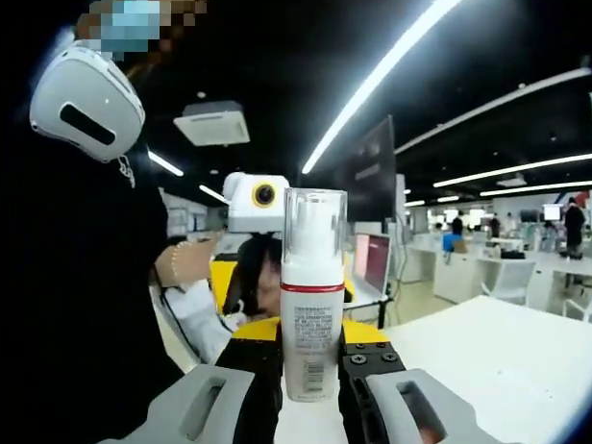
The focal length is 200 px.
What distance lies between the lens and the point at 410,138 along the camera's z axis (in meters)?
3.19

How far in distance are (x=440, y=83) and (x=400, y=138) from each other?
168.2 centimetres

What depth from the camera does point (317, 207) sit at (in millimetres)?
82

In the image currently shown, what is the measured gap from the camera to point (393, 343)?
556 millimetres

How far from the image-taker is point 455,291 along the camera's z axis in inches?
81.43

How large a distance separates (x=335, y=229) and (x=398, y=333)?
767 mm

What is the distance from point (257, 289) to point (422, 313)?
8.806ft

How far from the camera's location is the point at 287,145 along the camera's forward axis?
12.514 feet

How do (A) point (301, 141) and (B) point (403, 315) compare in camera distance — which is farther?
(A) point (301, 141)

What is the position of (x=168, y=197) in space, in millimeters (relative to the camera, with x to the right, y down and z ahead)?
(-4022, -784, 5466)

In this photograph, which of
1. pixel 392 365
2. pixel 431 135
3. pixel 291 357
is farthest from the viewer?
pixel 431 135

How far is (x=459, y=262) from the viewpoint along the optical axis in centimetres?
202.4

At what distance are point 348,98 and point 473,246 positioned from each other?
2.96m

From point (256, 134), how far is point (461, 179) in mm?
5273

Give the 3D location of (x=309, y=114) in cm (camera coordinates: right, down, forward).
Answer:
(18.6, -163.4, 278.7)

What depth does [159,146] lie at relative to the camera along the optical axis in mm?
3331

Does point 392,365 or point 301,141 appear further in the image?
point 301,141

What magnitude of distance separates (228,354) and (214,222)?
624.2 centimetres

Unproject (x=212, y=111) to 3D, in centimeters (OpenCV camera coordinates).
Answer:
(-109.3, -141.0, 218.4)

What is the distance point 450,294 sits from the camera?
2160 mm

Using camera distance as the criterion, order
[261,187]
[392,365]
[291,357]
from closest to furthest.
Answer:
[392,365], [291,357], [261,187]

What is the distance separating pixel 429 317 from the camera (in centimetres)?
68.7

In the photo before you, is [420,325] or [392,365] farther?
[420,325]
